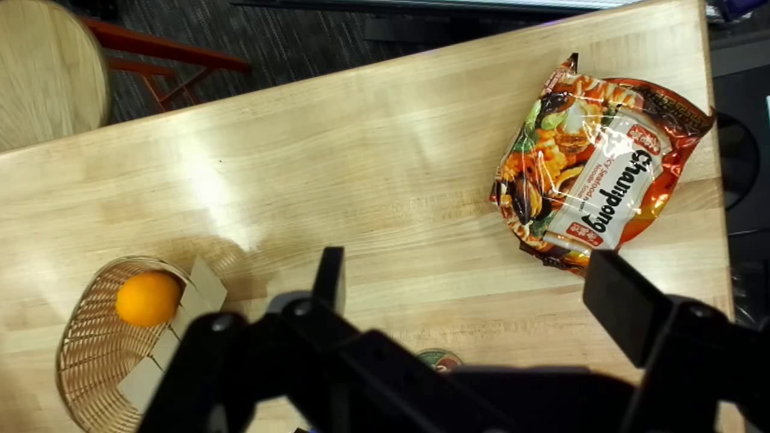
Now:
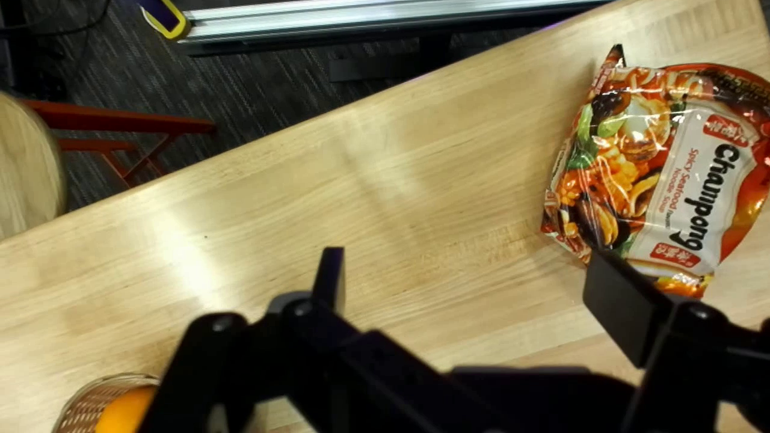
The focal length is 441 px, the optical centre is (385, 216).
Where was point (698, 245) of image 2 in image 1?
[602, 228]
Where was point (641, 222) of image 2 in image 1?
[561, 203]
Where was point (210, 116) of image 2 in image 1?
[246, 55]
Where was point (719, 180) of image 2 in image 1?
[631, 179]
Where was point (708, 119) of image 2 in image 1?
[632, 127]
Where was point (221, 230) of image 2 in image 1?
[233, 157]
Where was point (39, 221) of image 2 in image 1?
[85, 129]
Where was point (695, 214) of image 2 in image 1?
[606, 203]
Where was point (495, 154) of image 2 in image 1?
[463, 130]
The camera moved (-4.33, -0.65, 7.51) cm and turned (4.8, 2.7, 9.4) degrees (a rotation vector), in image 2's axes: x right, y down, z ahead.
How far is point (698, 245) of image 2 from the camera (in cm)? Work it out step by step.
Same point in image 1: (602, 228)
Lens distortion: small
Corrected for the turn = (602, 228) rotated by (-4.8, -2.7, -9.4) degrees = (579, 231)
Disparity in x = 579 − 698 = -119 px
Pixels from centre = 579 − 385 = 194 px
Depth = (focal length × move right − pixels from centre × move ahead) / disparity = (441 × (-4.33) − 194 × 7.51) / (-119) = (-1909.53 − 1456.94) / (-119) = -3366.47 / (-119) = 28.3 cm
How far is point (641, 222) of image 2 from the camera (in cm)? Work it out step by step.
Same point in image 1: (561, 203)
Lens distortion: small
Corrected for the turn = (561, 203) rotated by (-4.8, -2.7, -9.4) degrees = (536, 213)
Disparity in x = 536 − 641 = -105 px
Pixels from centre = 536 − 385 = 151 px
Depth = (focal length × move right − pixels from centre × move ahead) / disparity = (441 × (-4.33) − 151 × 7.51) / (-105) = (-1909.53 − 1134.01) / (-105) = -3043.54 / (-105) = 29.0 cm
